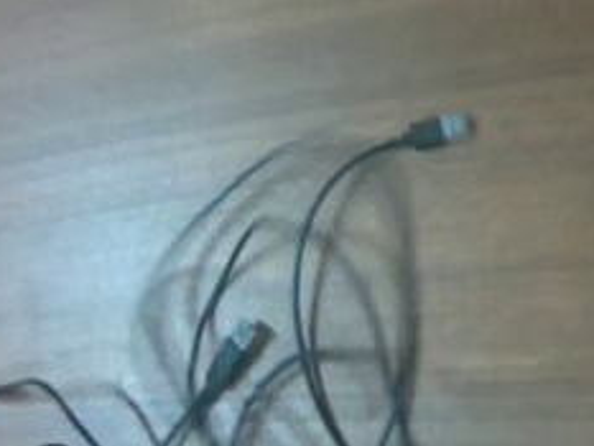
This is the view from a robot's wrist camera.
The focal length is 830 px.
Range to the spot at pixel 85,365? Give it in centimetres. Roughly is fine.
About 51 cm

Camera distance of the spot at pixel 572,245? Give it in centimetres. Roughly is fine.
About 39 cm

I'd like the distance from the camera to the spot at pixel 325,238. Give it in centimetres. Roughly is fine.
About 46 cm

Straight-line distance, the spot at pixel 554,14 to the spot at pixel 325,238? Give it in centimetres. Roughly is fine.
About 17 cm

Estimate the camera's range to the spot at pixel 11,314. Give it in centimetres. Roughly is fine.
About 55 cm

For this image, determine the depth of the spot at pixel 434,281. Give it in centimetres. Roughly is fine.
About 42 cm

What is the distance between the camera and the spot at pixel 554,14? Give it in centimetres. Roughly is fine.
About 42 cm

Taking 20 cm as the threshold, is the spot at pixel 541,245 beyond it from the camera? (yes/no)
Yes

